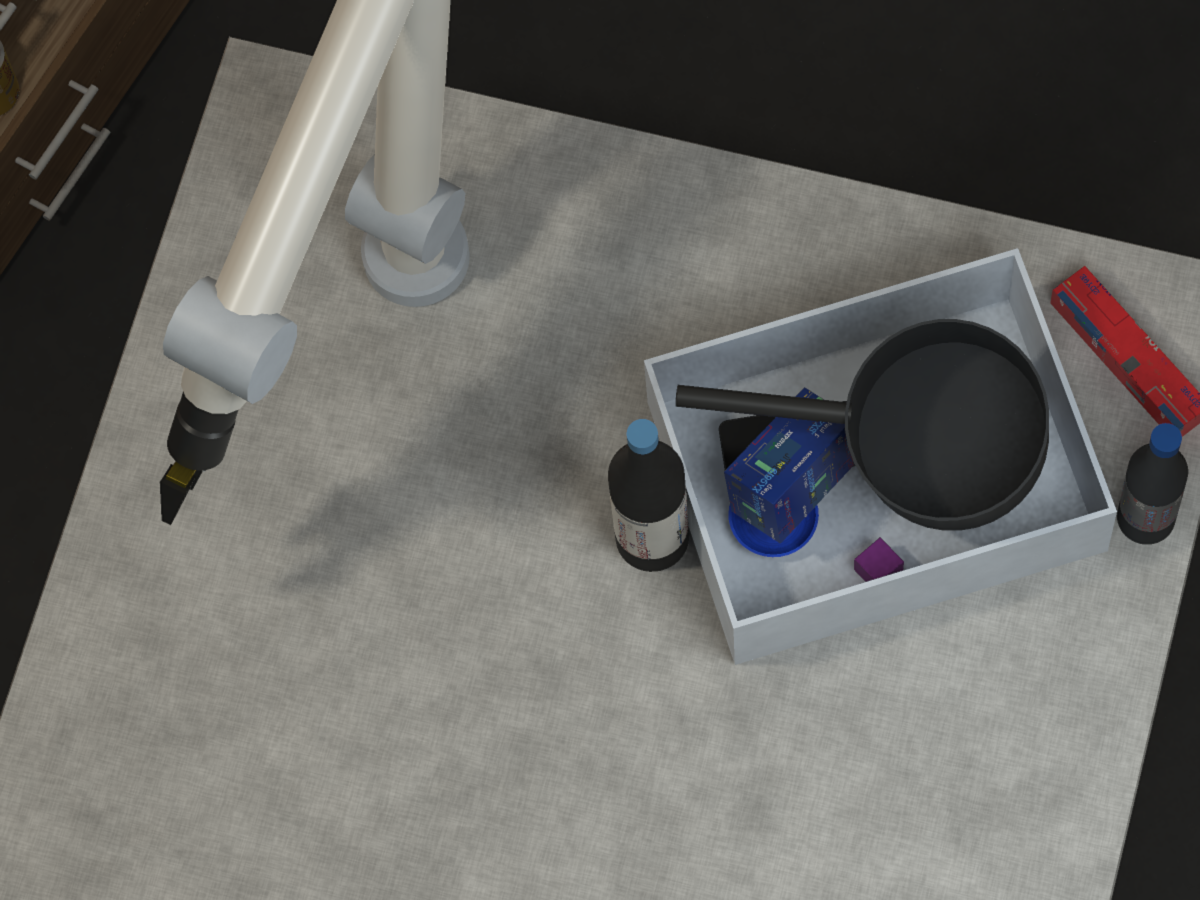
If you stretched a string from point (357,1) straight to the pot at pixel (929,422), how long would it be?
approx. 77 cm
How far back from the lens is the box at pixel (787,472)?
approx. 394 cm
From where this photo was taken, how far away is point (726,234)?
approx. 419 cm
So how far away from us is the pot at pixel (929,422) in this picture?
approx. 399 cm
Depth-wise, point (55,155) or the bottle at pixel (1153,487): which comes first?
the bottle at pixel (1153,487)
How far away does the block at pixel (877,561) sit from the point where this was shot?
approx. 401 cm
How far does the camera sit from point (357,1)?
approx. 362 cm
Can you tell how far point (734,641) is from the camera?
approx. 395 cm
